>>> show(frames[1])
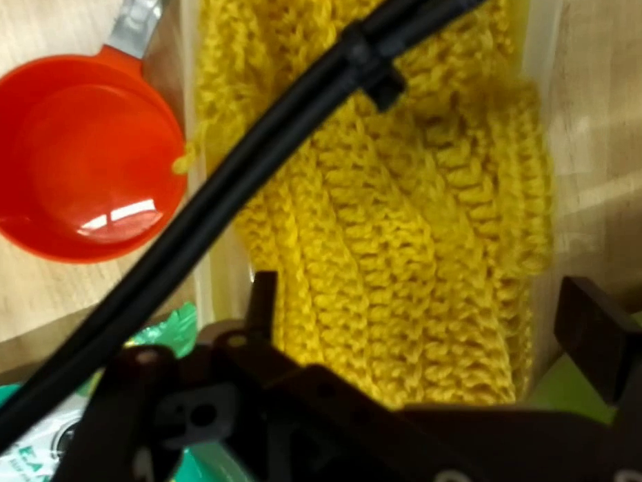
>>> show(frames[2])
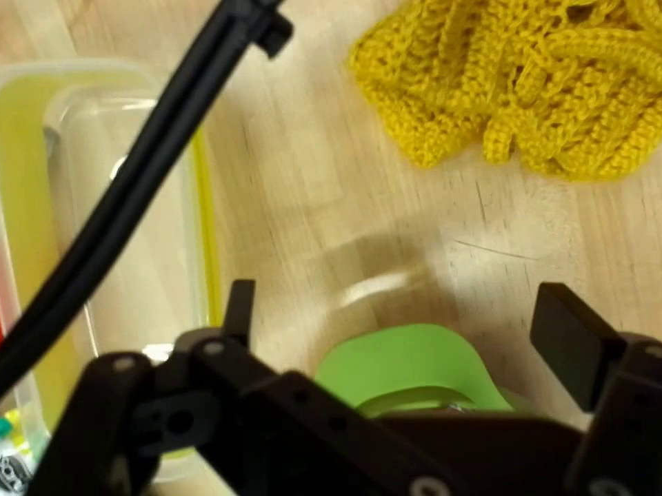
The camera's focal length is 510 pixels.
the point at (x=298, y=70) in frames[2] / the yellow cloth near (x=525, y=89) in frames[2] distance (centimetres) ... 13
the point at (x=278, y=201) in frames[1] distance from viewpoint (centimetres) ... 17
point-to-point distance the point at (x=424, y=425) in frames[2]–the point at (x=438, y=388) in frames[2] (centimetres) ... 16
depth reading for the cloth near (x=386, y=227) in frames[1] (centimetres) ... 17
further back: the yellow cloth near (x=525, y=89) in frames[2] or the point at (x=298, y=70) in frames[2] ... point at (x=298, y=70) in frames[2]
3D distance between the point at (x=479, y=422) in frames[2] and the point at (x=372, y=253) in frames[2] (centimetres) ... 23
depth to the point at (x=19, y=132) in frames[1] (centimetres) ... 20
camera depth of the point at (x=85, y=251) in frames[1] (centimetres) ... 20
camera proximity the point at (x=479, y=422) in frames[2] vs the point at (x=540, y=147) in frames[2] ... point at (x=479, y=422) in frames[2]
